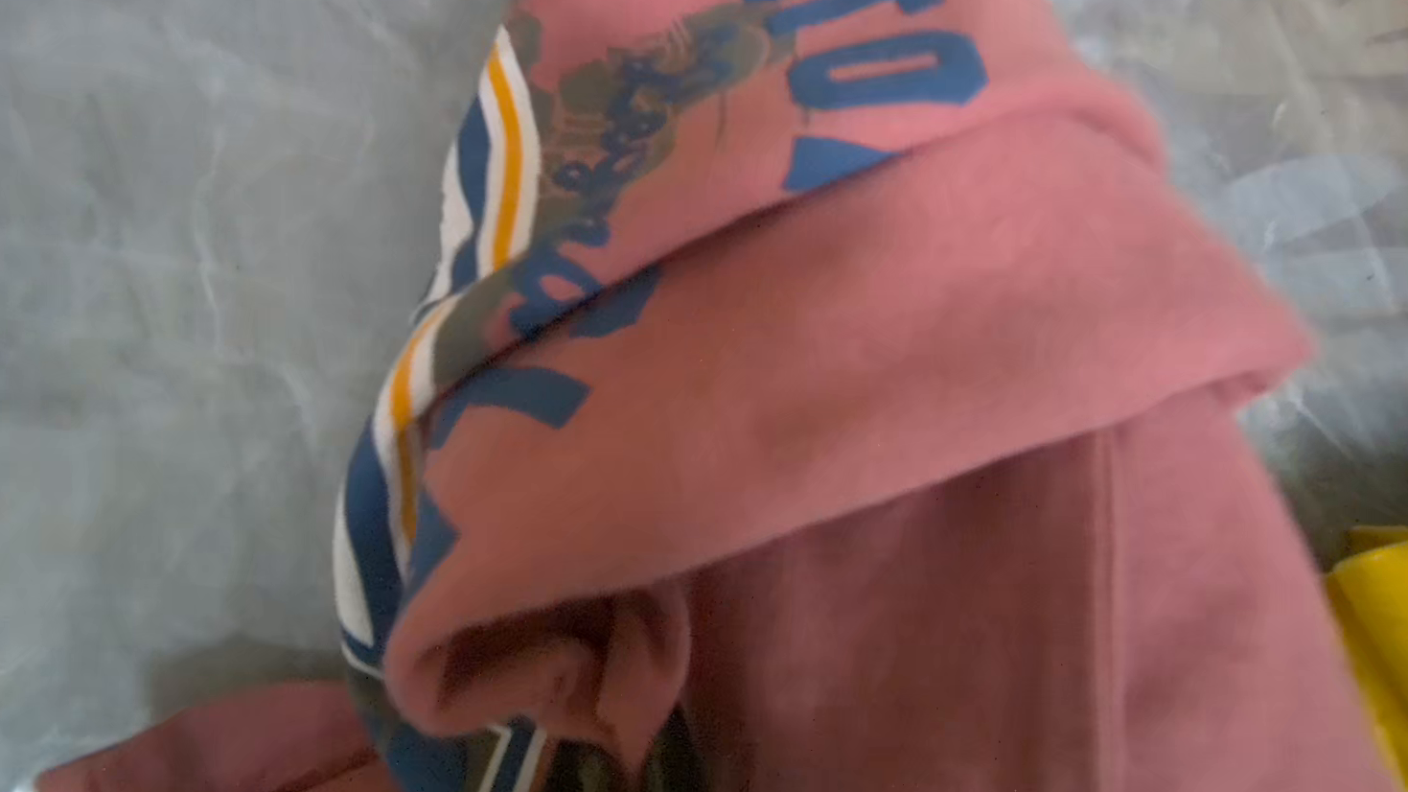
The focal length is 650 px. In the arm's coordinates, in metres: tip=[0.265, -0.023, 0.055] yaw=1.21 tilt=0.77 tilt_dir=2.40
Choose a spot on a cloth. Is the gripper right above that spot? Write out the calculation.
Cloth: pixel (897, 343)
Going straight down, the gripper lands at: (537, 664)
Offset right in the picture ≈ 0.022 m
Offset up in the picture ≈ 0.046 m
Picture right, in the arm's axes = (cos(yaw), sin(yaw)) = (cos(1.21), sin(1.21)) = (0.353, 0.936)
Picture up, in the arm's axes = (-sin(yaw), cos(yaw)) = (-0.936, 0.353)
Move = offset right × picture right + offset up × picture up = 0.022 × (0.353, 0.936) + 0.046 × (-0.936, 0.353) = (-0.035, 0.037) m
Target = tip + move = (0.265, -0.023) + (-0.035, 0.037) = (0.230, 0.014) m
Length of the move = √((-0.035)² + 0.037²) = 0.051 m
Lined up (within 0.02 m)? 0.051 ≥ 0.02, so no
